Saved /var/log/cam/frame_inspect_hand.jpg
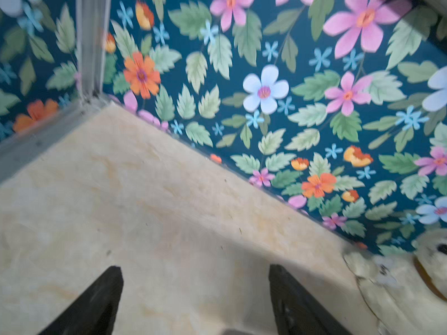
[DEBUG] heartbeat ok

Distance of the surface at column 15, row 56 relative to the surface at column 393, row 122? approx. 67.4 cm
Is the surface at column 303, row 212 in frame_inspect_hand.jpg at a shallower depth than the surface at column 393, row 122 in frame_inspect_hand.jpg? no
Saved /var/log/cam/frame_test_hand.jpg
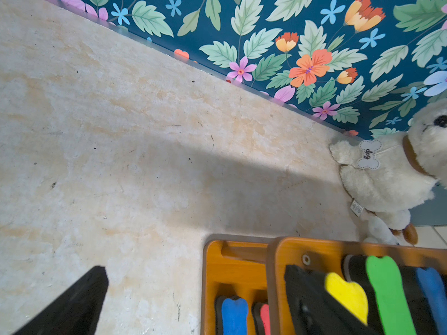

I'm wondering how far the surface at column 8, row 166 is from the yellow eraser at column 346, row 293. approx. 35.0 cm
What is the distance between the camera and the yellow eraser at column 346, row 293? approx. 14.0 cm
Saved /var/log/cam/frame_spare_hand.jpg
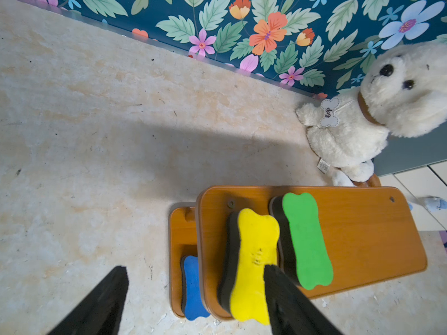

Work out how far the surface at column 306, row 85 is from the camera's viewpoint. approx. 54.4 cm
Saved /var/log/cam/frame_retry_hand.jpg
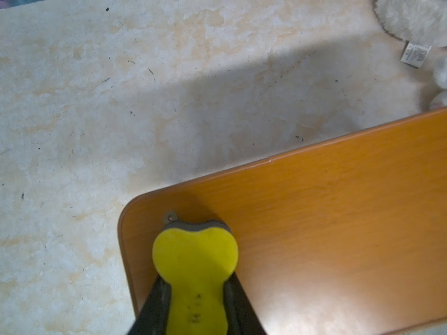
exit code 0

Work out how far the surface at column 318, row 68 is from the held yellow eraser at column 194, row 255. approx. 29.0 cm
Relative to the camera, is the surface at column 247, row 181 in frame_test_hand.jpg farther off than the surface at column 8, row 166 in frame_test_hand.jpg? yes
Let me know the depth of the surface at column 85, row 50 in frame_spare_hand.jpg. approx. 30.0 cm
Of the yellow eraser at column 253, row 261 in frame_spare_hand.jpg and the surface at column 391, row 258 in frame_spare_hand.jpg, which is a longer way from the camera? the surface at column 391, row 258 in frame_spare_hand.jpg
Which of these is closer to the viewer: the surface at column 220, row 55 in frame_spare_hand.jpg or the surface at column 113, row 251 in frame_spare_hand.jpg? the surface at column 113, row 251 in frame_spare_hand.jpg
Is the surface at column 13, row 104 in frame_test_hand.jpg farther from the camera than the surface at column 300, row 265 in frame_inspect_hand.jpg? no
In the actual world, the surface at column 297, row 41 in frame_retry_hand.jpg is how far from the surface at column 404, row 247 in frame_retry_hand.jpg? approx. 26.1 cm
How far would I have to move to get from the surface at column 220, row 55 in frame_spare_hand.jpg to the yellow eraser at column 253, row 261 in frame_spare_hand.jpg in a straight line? approx. 43.2 cm
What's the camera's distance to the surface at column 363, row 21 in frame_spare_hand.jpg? approx. 40.7 cm
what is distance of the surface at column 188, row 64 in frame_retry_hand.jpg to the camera approx. 25.9 cm
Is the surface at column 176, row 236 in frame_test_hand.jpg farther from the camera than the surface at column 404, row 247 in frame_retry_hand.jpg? yes
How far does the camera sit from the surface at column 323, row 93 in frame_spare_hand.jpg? approx. 57.8 cm
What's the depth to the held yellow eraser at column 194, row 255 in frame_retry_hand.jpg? approx. 7.6 cm
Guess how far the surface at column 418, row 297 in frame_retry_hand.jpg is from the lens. approx. 10.7 cm
